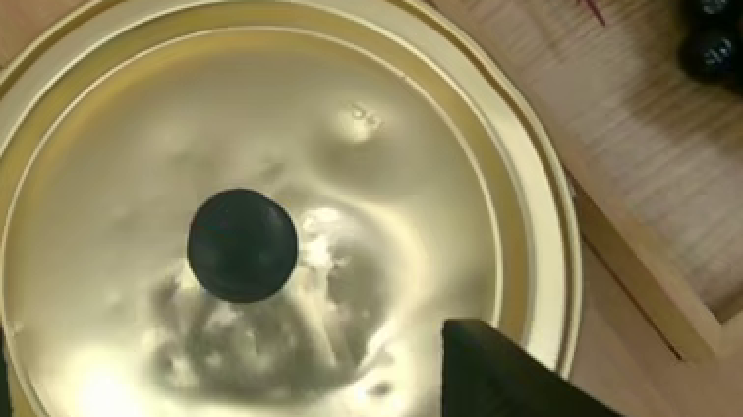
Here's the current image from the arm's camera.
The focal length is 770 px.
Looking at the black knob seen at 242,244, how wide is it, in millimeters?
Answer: Maybe 26 millimeters.
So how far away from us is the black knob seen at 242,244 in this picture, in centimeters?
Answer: Estimated at 17.1 centimeters.
